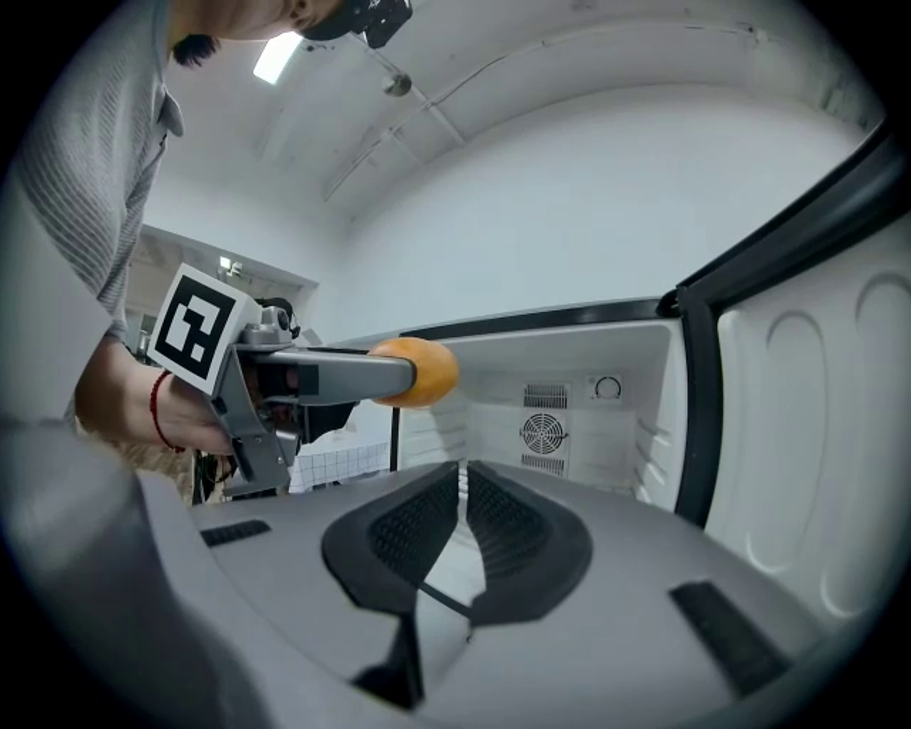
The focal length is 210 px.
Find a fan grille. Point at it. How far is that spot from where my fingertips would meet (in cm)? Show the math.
Where the fingertips would meet: pixel (446, 460), depth ≈ 10.7 cm
Fan grille: pixel (543, 433), depth ≈ 40.5 cm
Forward = object depth − fingertip depth = 40.5 − 10.7 = 29.8 cm
Right of the fingertips ≈ 17.5 cm
Down from the fingertips ≈ 9.7 cm
Distance = √(forward² + right² + down²) = √(29.8² + 17.5² + 9.7²) = 35.9 cm
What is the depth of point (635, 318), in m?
0.181
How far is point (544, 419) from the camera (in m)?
0.410
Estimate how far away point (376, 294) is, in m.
1.654
